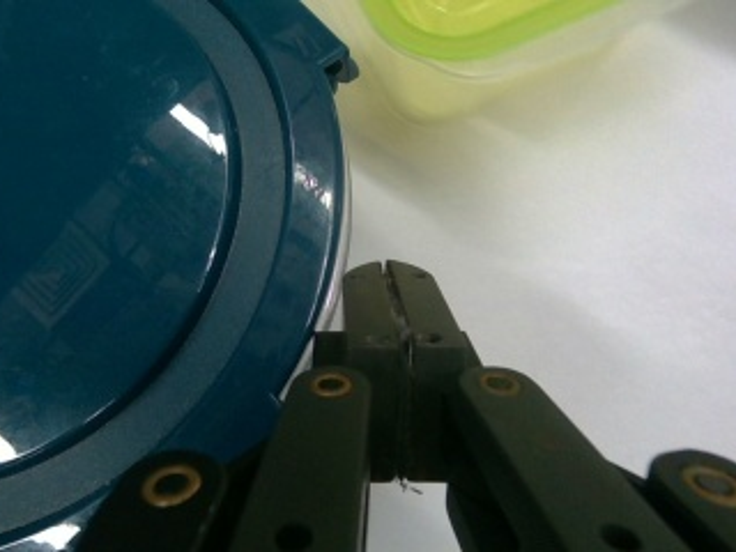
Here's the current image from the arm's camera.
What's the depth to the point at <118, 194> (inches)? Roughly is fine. Roughly 4in.
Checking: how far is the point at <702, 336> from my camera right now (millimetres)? Approximately 153mm.
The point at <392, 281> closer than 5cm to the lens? No
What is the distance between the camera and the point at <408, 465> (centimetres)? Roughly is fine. Around 8cm.
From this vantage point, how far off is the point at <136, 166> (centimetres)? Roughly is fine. About 9cm from the camera.
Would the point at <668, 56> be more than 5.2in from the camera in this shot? Yes
